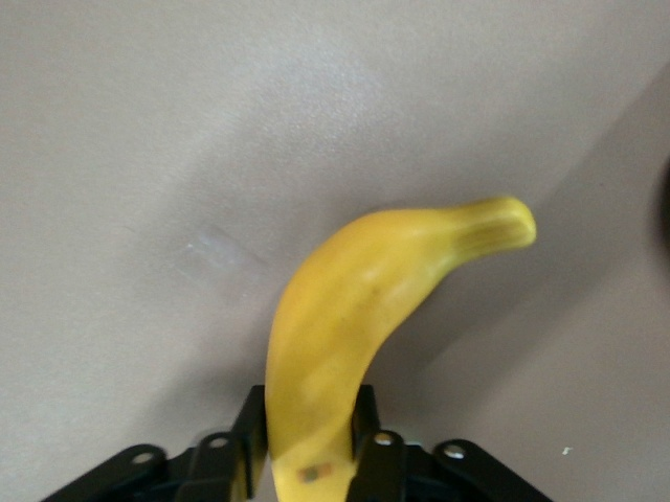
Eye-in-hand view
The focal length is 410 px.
What margin of depth does the banana located at (356, 314) have over the spot at pixel (143, 479)? Answer in cm. I'd say 2.4 cm.
What distance separates the spot at pixel (377, 265) from the camera? Answer in cm. Roughly 12.6 cm from the viewpoint.
I need the actual distance from the spot at pixel (129, 372) to the spot at pixel (426, 375), not the on-screen one. Answer in cm. They're about 12.3 cm apart.
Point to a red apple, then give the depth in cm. I can't tell, because I don't see any red apple.
